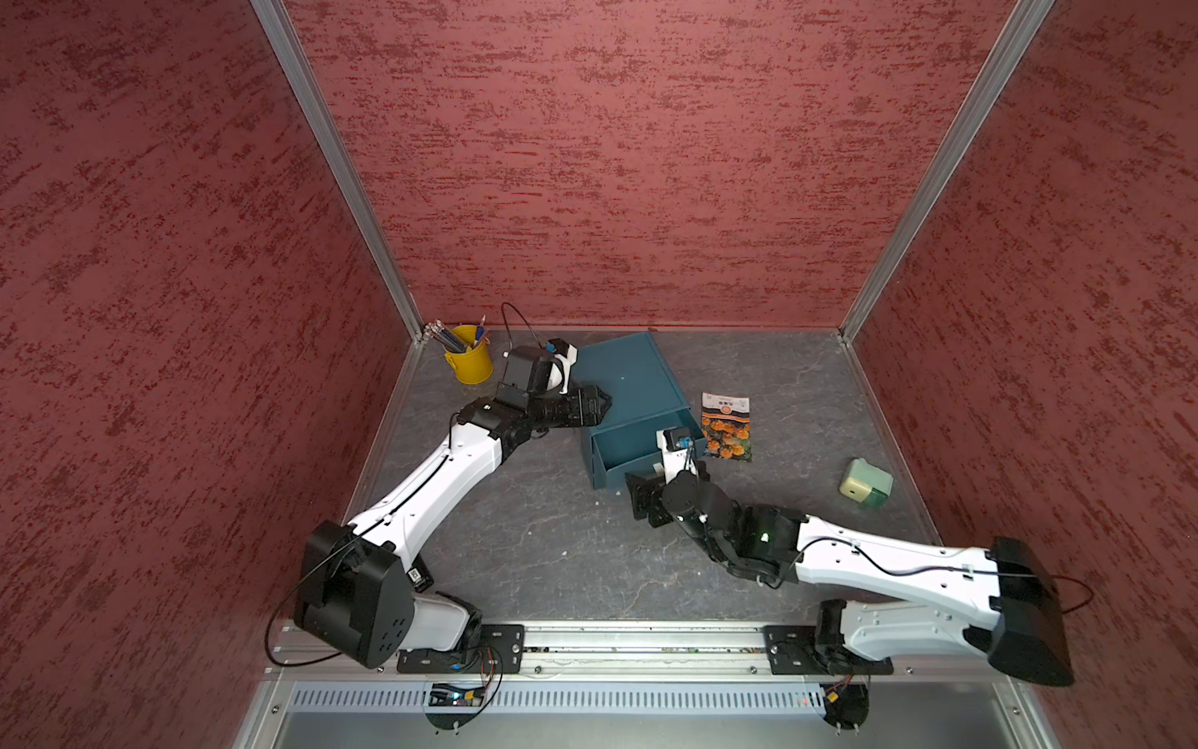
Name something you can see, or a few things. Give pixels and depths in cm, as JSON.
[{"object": "orange flower seed bag", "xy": [725, 419], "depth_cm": 105.7}, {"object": "yellow pen cup", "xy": [470, 367], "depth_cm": 105.4}, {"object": "pens in cup", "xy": [434, 329], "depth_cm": 98.5}]
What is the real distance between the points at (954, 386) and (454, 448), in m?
0.943
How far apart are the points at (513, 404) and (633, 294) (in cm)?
63.1
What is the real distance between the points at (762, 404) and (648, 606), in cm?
53.3
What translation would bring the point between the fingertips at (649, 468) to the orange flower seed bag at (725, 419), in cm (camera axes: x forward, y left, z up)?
30.0, -20.3, 5.1
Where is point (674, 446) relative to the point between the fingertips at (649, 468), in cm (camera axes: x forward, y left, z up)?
-12.0, -2.6, 5.7
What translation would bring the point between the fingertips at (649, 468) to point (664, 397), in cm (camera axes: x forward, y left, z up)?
6.5, -3.2, 11.4
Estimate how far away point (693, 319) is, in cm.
125.3
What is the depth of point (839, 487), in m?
0.936
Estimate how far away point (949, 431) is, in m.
0.909
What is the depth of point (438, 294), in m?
1.187
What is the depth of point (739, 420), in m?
1.059
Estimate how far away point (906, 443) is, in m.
1.043
